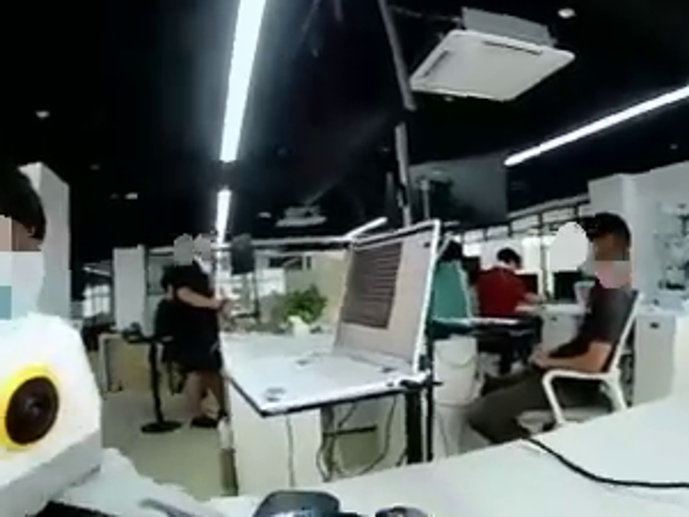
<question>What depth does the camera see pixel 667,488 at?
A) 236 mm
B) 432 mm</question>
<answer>B</answer>
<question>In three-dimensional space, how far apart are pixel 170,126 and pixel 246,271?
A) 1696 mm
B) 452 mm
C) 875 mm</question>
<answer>A</answer>
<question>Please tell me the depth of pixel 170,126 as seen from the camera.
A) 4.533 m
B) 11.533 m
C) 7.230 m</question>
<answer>A</answer>
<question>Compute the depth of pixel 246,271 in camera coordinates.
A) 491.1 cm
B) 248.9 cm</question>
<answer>A</answer>
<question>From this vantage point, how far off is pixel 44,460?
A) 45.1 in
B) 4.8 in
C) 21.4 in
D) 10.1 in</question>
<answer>B</answer>
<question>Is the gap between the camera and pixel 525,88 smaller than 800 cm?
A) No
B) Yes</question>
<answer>B</answer>
